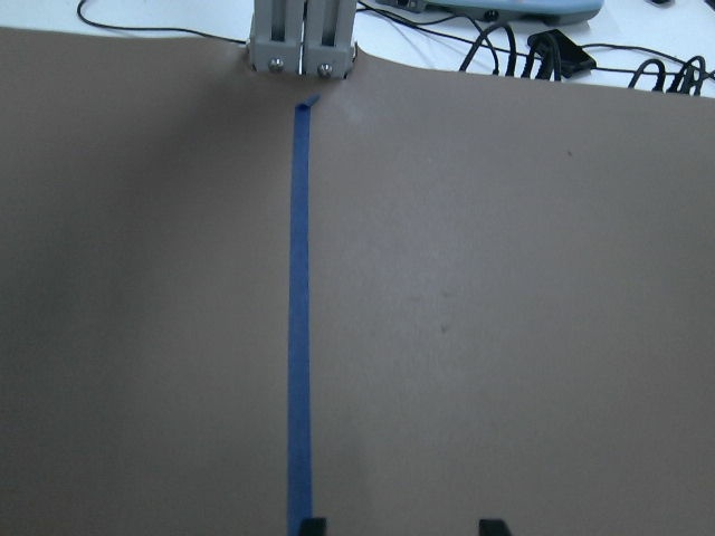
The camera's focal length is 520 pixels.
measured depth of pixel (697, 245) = 33cm.
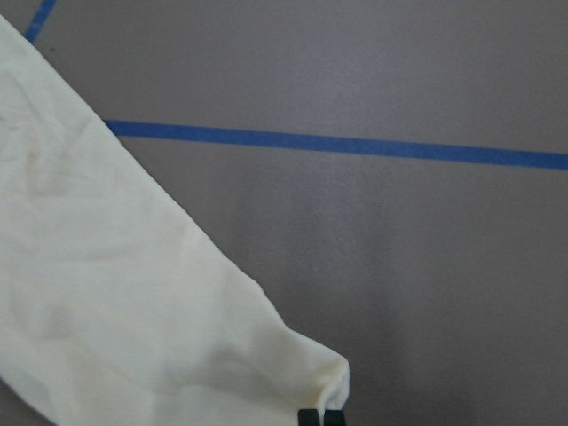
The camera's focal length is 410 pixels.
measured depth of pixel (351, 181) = 22cm.
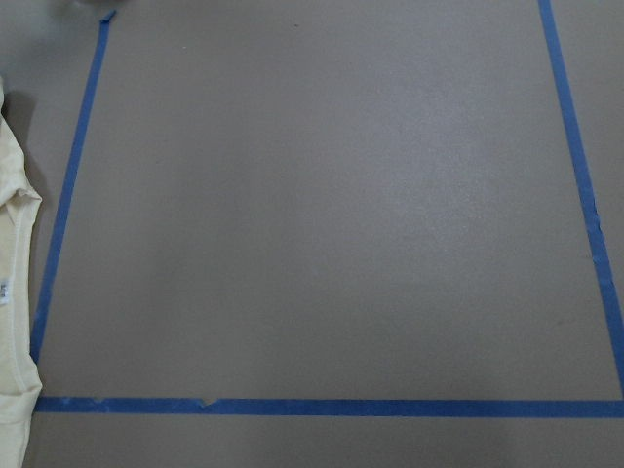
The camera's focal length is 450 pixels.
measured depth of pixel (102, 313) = 33cm.
